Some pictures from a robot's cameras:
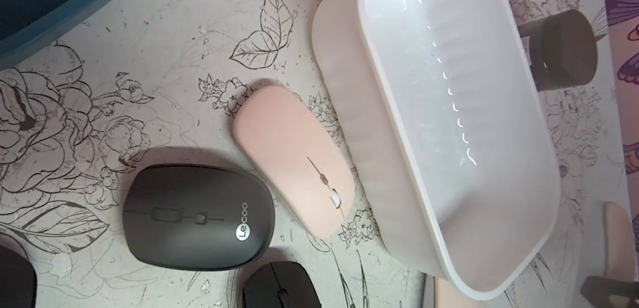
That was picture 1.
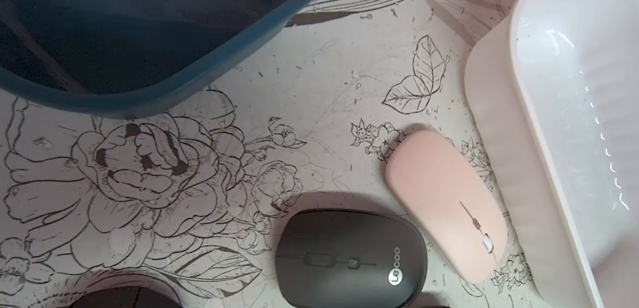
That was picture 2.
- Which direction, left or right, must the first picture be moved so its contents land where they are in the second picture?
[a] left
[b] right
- [b] right
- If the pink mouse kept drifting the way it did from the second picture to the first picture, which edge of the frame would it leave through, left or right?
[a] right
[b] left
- [b] left
